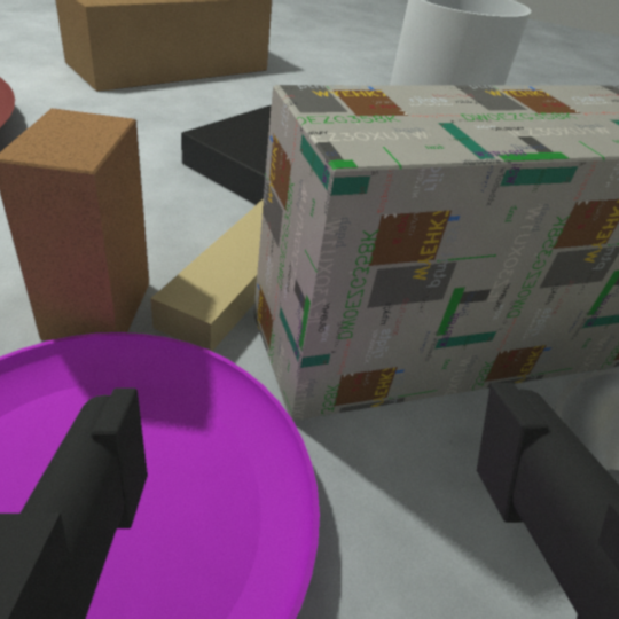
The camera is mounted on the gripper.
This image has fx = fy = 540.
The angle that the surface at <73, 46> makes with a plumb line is 0 deg.
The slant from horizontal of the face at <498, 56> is 90 deg.
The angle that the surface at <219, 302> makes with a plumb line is 90 deg.
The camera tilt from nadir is 50 deg.
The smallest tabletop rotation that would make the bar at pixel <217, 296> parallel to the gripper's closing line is 62 deg.
